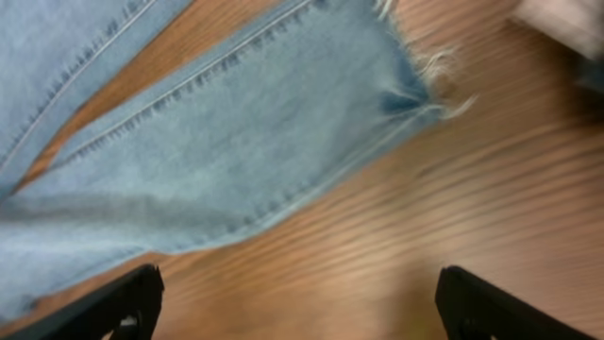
Give me the range from the camera to point (47, 162). (Unit: m) 0.345 meters
How far is point (294, 249) located from point (47, 162)? (Unit: m) 0.300 meters
Calculate the distance from point (20, 297) to point (341, 88). (Unit: m) 0.570 meters
Point (20, 297) or point (545, 18): which one is nearer the camera? point (545, 18)
Point (129, 162) to point (455, 36), how far? (Unit: m) 0.310 meters
Now determine: point (455, 36) or point (129, 162), which is farther from the camera? point (129, 162)
